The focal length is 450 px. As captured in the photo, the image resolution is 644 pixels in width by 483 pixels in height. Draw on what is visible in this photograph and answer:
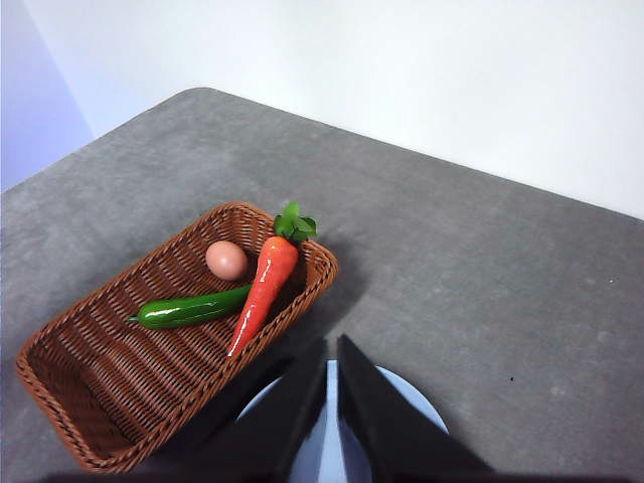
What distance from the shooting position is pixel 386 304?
1.697ft

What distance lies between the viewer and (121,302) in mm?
498

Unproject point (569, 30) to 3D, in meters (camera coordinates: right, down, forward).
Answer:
(0.263, -0.231, 0.501)

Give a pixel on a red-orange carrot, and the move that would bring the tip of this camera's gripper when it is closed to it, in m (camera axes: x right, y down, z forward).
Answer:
[264, 288], offset (-0.070, 0.021, 0.348)

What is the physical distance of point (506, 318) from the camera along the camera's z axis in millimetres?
488

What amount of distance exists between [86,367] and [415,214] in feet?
1.420

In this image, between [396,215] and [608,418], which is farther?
[396,215]

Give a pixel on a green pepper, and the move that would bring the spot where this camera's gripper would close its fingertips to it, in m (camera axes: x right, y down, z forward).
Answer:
(192, 309), offset (-0.148, 0.045, 0.362)

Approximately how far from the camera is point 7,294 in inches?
23.10

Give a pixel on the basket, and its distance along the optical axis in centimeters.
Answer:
[90, 387], 46.4 centimeters

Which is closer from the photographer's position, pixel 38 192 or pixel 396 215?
pixel 396 215

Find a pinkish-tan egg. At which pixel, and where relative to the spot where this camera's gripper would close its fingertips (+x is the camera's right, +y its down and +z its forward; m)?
(225,261), offset (-0.122, -0.005, 0.403)

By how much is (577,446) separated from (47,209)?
759mm

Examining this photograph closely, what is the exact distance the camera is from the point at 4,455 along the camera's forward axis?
0.432m

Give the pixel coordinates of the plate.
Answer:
(414, 395)

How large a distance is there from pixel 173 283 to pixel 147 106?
0.788 meters

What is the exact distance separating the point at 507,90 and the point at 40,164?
1310 mm

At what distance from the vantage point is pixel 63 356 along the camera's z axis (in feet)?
1.532

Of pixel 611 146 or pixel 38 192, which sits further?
pixel 38 192

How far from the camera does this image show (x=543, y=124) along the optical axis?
58.2cm

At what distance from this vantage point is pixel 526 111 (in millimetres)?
585

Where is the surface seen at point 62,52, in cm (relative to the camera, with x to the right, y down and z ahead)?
(-73.2, -51.4, 124.7)
